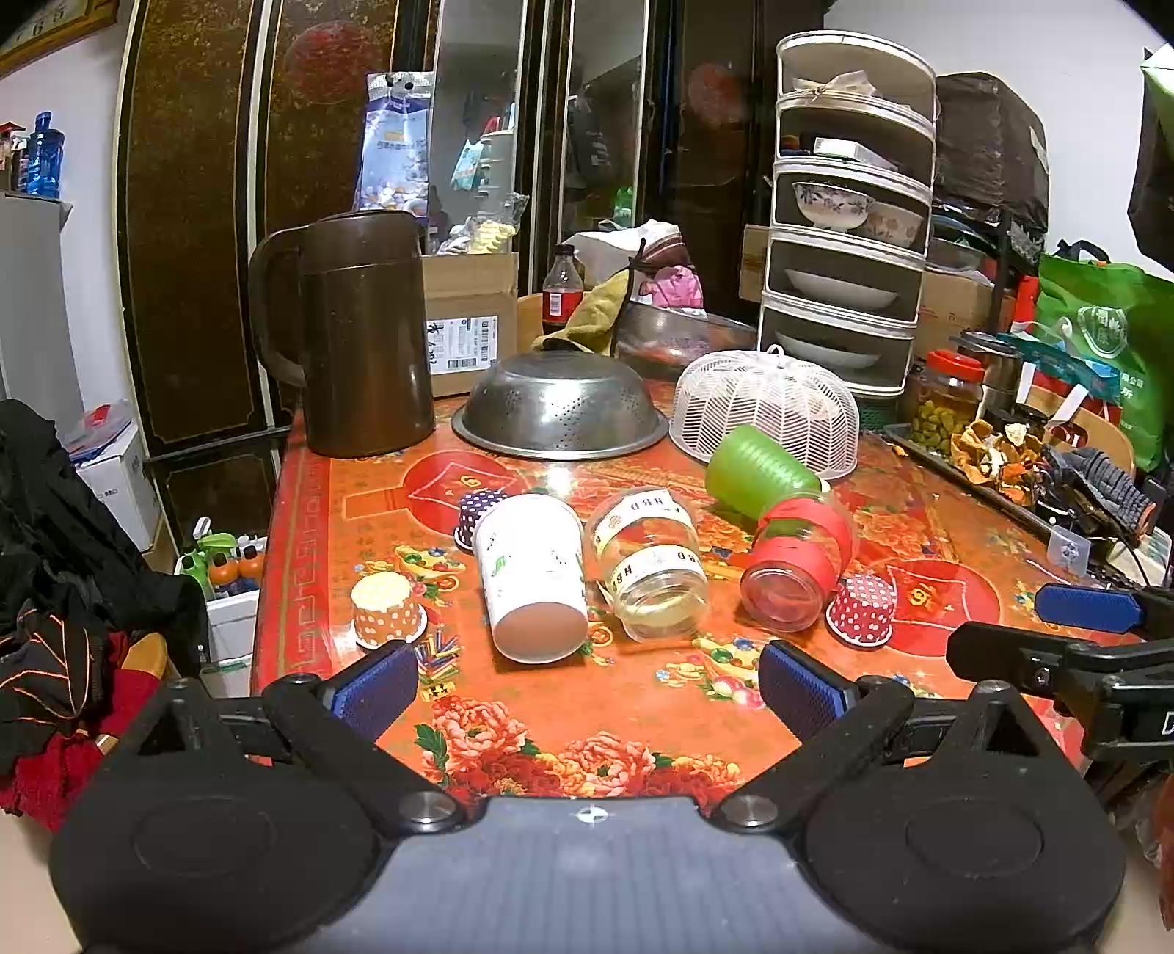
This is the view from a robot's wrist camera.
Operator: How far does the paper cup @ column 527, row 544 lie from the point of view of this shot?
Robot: Roughly 29.5cm.
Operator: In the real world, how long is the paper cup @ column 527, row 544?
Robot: I'd put the paper cup @ column 527, row 544 at 9.8cm.
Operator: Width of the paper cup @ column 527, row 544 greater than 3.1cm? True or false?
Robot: True.
